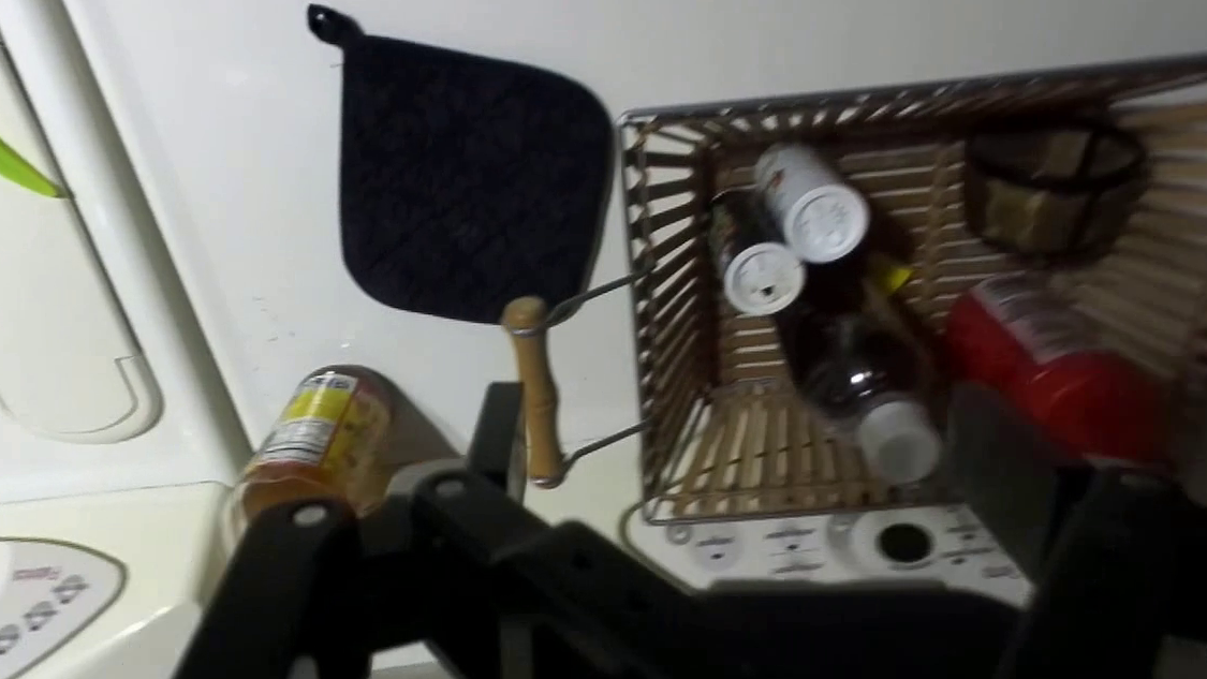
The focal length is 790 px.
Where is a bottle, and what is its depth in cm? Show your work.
Pixel: (1022, 347)
Opposite edges: (958, 299), (1161, 438)
Span in the image = √((1161 − 958)² + (438 − 299)²) = 246 px
Physical span ≈ 13.4 cm
Depth = focal length × physical span ÷ span in the image = 790 × 13.4 ÷ 246 = 43.0 cm
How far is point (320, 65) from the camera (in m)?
0.451
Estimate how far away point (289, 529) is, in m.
0.103
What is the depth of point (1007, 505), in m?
0.138
